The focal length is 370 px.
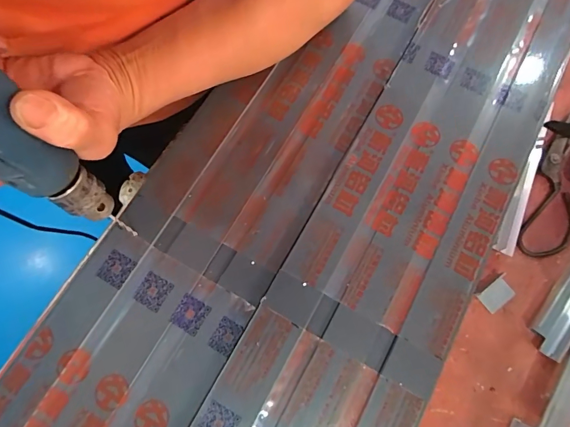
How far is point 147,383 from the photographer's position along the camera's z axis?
10.62 inches

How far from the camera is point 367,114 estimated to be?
1.081ft

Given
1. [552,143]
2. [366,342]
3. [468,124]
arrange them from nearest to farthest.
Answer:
1. [366,342]
2. [468,124]
3. [552,143]

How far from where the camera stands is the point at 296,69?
1.143 feet

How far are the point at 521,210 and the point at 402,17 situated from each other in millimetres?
232

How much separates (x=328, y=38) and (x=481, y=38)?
14.4 centimetres

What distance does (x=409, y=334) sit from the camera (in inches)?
10.58

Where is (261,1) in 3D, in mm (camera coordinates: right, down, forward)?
(-17, -161, 277)

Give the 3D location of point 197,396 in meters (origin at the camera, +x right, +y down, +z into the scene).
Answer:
(-0.063, 0.132, 0.266)

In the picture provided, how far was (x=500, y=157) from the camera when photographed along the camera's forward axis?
308 millimetres

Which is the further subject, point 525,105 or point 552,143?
point 552,143

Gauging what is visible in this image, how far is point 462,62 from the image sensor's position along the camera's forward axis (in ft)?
1.100

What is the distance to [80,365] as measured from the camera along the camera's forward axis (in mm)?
273

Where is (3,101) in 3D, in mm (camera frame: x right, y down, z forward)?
(-134, -53, 177)

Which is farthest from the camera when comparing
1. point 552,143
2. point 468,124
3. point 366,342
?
point 552,143

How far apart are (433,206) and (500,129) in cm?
9.8

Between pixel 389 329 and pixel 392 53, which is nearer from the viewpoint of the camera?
pixel 389 329

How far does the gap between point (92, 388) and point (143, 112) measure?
0.207m

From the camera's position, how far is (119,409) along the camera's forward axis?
0.264m

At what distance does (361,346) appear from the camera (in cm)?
26.7

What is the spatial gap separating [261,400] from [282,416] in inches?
0.69

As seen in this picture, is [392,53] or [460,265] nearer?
[460,265]

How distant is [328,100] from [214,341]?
23.2cm
